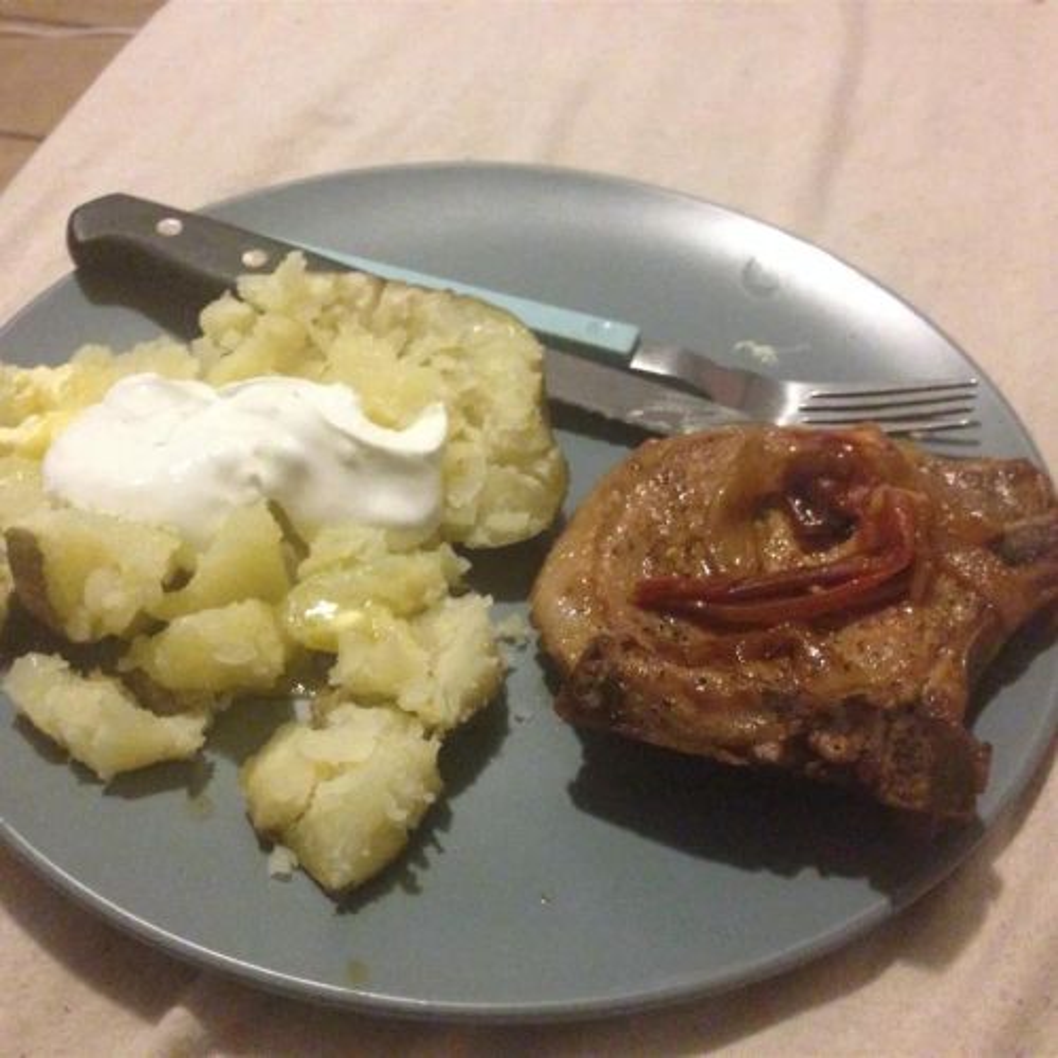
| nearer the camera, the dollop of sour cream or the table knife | The dollop of sour cream. |
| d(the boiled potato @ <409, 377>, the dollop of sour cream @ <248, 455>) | 5 cm. |
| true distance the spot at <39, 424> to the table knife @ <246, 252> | 8 cm. |
